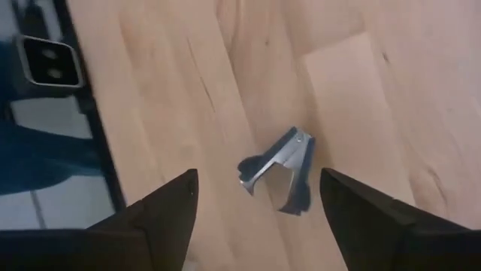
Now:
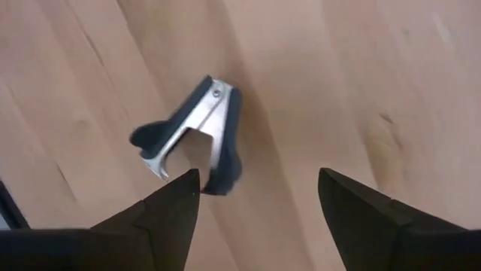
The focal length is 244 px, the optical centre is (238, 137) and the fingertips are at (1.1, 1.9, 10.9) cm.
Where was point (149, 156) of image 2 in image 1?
[246, 180]
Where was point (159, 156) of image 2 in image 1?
[252, 180]
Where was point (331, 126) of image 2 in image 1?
[385, 172]
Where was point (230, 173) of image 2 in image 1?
[304, 199]
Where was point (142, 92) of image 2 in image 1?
[239, 131]
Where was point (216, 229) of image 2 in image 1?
[283, 243]
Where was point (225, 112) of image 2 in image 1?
[303, 154]
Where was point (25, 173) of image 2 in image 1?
[138, 181]
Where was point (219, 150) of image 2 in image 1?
[297, 181]
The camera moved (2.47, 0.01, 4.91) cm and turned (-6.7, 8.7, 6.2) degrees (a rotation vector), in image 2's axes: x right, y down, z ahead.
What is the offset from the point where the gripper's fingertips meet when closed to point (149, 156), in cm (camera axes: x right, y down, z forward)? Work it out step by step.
Match in image 1: (246, 180)
Lens distortion: small
Without the rotation = (246, 180) rotated by (6.7, -8.7, -6.2) degrees = (212, 152)
Disparity in x = 212 - 149 = 63 px
Pixels from centre = 212 - 238 = -26 px
Depth = (focal length · move right - pixels from centre · move ahead) / disparity = (244 · 2.47 - (-26) · 4.91) / 63 = (602.68 - (-127.66)) / 63 = 730.34 / 63 = 11.6 cm
Right of the camera = (x - centre x) · depth / focal length = (149 - 238) · 11.6 / 244 = -4.2 cm
Down from the camera = (y - centre y) · depth / focal length = (156 - 137) · 11.6 / 244 = 0.9 cm
Offset = (right, down, depth) - fingertips = (-4.2, 0.9, 11.6) - (1.1, 1.9, 10.9) = (-5.3, -1.0, 0.7) cm
Between the fingers? no
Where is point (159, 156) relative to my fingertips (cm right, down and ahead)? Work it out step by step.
Match in image 1: (252, 180)
Lens distortion: small
Without the rotation = (252, 180) rotated by (6.7, -8.7, -6.2) degrees = (218, 151)
Disparity in x = 218 - 159 = 59 px
Pixels from centre = 218 - 238 = -20 px
Depth = (focal length · move right - pixels from centre · move ahead) / disparity = (244 · 2.47 - (-20) · 4.91) / 59 = (602.68 - (-98.2)) / 59 = 700.88 / 59 = 11.9 cm
Right of the camera = (x - centre x) · depth / focal length = (159 - 238) · 11.9 / 244 = -3.9 cm
Down from the camera = (y - centre y) · depth / focal length = (156 - 137) · 11.9 / 244 = 0.9 cm
Offset = (right, down, depth) - fingertips = (-3.9, 0.9, 11.9) - (1.1, 1.9, 10.9) = (-5.0, -1.0, 1.0) cm
Between the fingers? maybe
